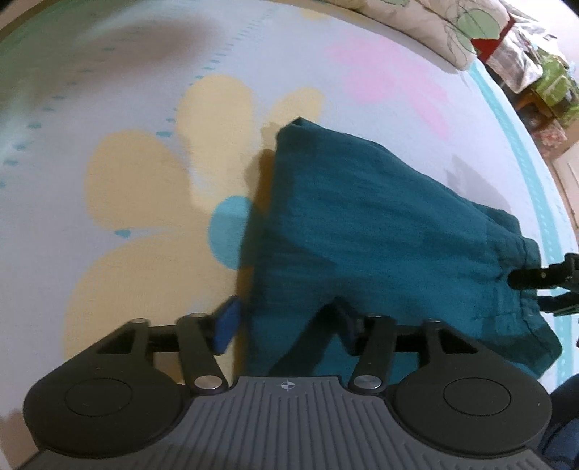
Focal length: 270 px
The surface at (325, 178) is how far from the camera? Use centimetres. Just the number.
15.6
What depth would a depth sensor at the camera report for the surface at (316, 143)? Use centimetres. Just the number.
16.0
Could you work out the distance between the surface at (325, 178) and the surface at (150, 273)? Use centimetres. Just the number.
11.6
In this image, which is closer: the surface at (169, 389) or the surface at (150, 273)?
surface at (169, 389)
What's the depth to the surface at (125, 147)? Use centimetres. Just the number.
14.8
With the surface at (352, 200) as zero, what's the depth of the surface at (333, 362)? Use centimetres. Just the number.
-2.5
